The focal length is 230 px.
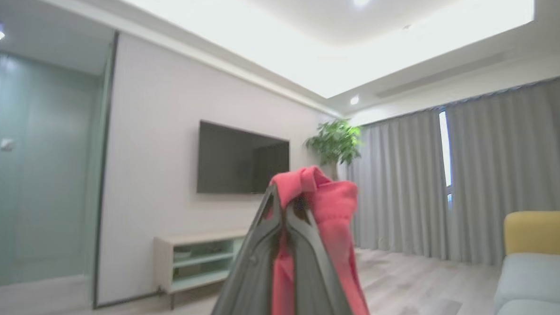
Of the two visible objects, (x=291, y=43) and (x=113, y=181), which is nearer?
(x=113, y=181)

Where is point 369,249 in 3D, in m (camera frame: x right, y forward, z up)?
(1.369, 3.458, -1.405)

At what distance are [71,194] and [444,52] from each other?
410.1 centimetres

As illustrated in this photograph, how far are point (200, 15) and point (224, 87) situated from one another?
2.266 ft

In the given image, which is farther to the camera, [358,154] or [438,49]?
[358,154]

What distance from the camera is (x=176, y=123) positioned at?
7.237 feet

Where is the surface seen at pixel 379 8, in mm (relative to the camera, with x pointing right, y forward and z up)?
(875, 2089, 1305)

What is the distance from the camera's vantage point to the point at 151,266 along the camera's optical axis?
6.177 ft

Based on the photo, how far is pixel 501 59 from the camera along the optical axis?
8.295ft

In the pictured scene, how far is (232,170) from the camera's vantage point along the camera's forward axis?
242.6 cm

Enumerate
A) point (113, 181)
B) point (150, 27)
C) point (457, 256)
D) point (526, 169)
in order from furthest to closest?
point (457, 256), point (526, 169), point (150, 27), point (113, 181)

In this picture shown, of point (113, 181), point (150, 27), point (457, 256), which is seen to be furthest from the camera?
point (457, 256)

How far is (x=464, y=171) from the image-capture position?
2.822 meters

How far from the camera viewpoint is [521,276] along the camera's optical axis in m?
1.206

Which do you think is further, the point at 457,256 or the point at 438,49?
the point at 457,256

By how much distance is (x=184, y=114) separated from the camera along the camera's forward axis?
2.262 meters

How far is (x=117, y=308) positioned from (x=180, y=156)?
1293mm

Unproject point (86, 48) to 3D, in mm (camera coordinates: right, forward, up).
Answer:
(-1878, 2262, 1062)

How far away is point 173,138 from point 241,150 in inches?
26.71

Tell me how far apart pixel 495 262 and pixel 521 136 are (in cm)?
143.0

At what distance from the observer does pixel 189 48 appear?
2387 mm

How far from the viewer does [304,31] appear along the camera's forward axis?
236.7 cm

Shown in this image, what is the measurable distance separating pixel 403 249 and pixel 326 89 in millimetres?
2499
